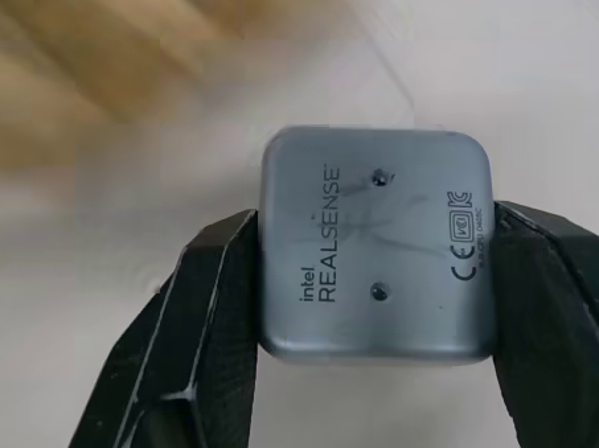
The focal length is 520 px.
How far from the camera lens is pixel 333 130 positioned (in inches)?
3.72

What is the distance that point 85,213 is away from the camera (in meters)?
0.15

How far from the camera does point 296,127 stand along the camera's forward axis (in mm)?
96

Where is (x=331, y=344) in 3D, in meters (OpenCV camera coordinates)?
(0.005, 0.019, 0.084)

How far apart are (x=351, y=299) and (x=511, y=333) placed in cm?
2.5

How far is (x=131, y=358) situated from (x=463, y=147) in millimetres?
65

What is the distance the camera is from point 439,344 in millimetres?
83

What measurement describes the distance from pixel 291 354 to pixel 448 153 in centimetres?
4.4

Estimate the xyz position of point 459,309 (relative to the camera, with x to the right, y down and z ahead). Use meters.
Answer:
(0.026, 0.014, 0.084)

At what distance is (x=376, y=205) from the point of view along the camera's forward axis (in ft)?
0.29

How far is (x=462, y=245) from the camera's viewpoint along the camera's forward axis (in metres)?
0.09

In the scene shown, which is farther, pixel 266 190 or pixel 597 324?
pixel 266 190

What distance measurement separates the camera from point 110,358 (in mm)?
64

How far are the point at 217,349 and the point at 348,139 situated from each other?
0.04m

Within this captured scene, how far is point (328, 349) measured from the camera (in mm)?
84

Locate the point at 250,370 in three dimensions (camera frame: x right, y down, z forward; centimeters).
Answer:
(-0.7, 2.3, 8.3)

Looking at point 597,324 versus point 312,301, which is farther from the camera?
point 312,301

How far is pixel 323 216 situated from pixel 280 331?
2.0 cm

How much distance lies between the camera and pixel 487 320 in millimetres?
84

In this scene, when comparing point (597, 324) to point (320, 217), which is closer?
point (597, 324)
